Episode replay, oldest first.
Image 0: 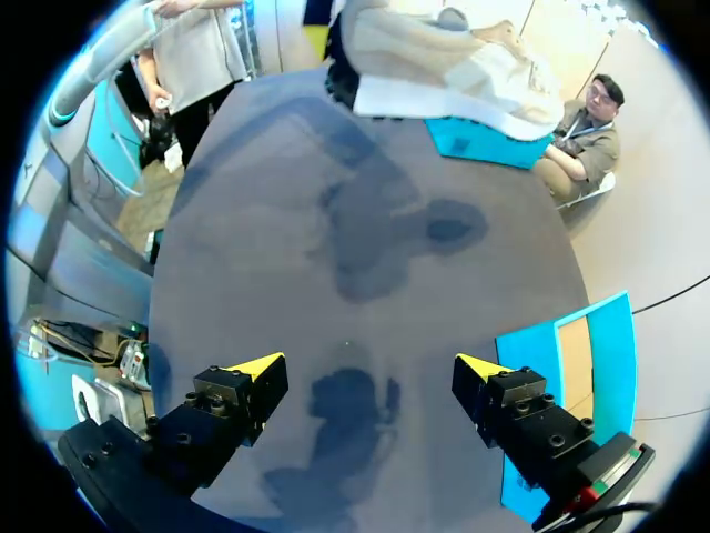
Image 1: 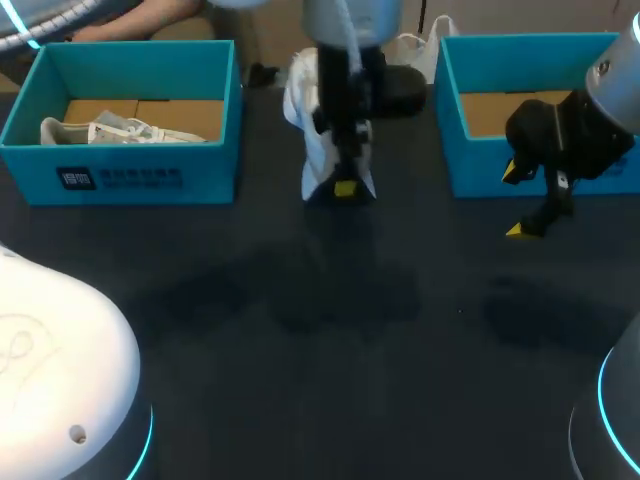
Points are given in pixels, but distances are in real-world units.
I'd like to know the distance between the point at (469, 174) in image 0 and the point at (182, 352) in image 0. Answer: Roughly 685 millimeters
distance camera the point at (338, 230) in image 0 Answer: Roughly 390 millimeters
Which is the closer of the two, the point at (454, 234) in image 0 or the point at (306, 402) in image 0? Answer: The point at (306, 402) in image 0
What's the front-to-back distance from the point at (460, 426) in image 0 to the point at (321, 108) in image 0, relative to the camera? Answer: Roughly 226 millimeters
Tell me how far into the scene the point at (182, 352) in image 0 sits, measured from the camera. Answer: Roughly 290 millimeters
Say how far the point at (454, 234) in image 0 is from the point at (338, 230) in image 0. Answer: Roughly 208 millimeters
